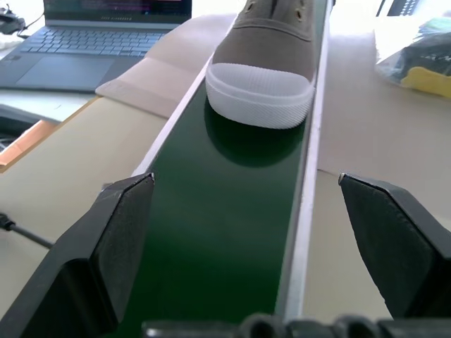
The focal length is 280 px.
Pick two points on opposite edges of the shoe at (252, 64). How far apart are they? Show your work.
Real size ≈ 6.3 cm
Opposite edges: (210, 64), (314, 64)
Size in pixels = 314 − 210 = 104 px
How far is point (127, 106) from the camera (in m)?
0.294
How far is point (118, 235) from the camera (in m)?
0.069
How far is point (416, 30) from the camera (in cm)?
33.4
